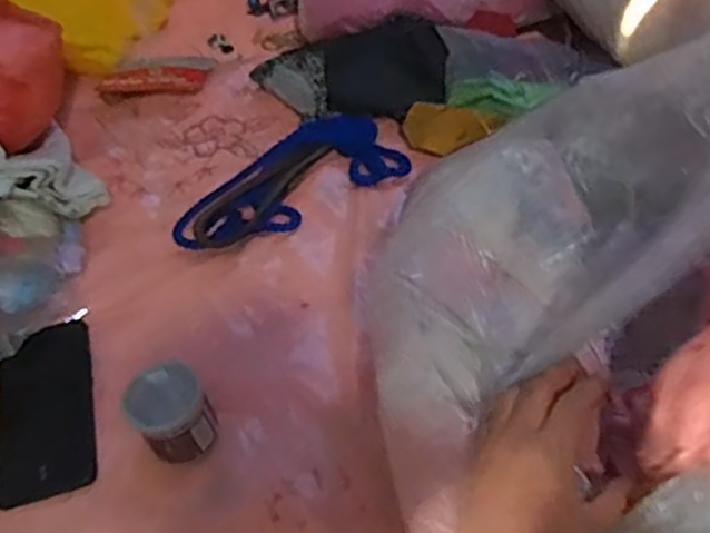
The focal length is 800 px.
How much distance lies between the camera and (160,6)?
95.0 centimetres

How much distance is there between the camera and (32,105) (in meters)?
0.697

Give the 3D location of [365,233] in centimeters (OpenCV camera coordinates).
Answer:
(1.0, -3.0, 71.9)

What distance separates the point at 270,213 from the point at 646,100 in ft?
1.178

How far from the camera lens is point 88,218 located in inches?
29.29

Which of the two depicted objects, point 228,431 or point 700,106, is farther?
point 228,431

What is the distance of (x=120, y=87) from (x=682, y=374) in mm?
642

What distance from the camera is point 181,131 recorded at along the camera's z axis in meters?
0.832

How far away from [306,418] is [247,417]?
0.045m

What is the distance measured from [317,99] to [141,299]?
0.265 metres

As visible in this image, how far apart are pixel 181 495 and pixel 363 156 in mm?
359

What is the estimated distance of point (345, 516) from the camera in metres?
0.560

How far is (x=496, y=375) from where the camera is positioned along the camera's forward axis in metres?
0.497

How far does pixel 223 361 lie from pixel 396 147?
281mm

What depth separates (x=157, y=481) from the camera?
58.2 cm

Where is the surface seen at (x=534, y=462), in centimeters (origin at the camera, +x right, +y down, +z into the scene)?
(9.4, 10.2, 41.4)

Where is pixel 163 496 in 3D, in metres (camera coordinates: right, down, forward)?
(-0.137, 0.165, 0.575)

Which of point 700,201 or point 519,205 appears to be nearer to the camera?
point 700,201

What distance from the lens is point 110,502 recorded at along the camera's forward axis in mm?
576

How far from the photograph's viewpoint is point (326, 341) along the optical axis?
64.6 centimetres
